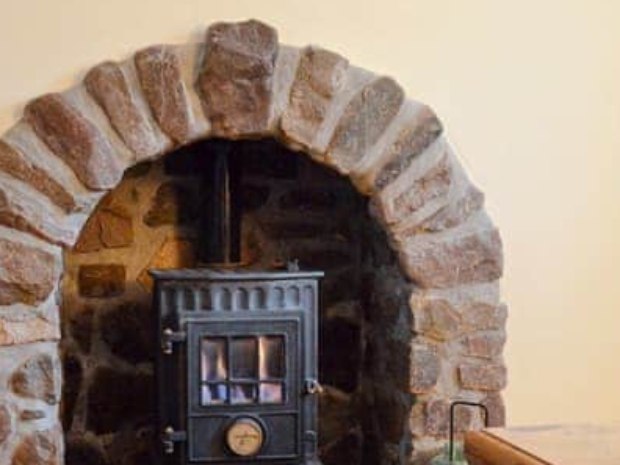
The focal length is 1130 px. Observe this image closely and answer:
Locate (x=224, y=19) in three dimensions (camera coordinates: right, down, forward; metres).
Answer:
(-0.22, -0.54, 2.85)

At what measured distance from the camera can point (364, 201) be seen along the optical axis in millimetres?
3255

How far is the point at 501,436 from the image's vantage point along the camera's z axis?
1.67 meters

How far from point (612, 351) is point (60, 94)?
5.35ft

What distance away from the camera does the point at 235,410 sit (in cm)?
274

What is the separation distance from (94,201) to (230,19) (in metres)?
0.58

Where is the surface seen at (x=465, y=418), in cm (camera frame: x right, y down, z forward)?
(40, 48, 293)

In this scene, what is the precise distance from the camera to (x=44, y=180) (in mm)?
2709

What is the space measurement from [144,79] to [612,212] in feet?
4.34

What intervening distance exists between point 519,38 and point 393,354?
0.91 m

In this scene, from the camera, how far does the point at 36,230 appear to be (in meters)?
2.70

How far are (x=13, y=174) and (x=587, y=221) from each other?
1.53 metres

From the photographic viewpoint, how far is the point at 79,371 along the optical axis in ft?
10.3

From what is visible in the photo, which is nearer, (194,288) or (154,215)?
(194,288)

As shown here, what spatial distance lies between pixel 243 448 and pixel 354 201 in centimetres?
90

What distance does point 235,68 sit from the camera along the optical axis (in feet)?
9.17

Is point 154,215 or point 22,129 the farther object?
point 154,215

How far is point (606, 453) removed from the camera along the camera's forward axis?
1.56 metres

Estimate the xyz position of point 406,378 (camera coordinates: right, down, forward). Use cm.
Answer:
(25, 38, 294)

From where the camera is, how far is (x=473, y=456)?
5.56 feet
